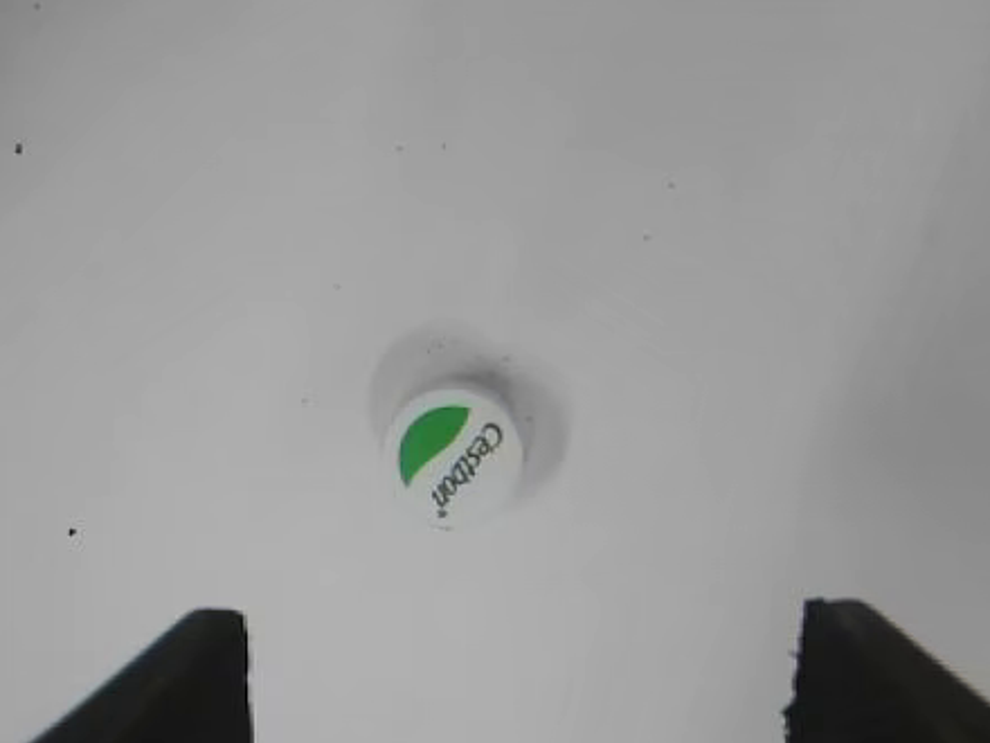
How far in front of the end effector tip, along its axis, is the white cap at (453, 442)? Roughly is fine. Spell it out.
one hundred fifteen millimetres
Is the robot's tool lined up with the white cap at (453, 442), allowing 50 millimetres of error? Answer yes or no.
yes
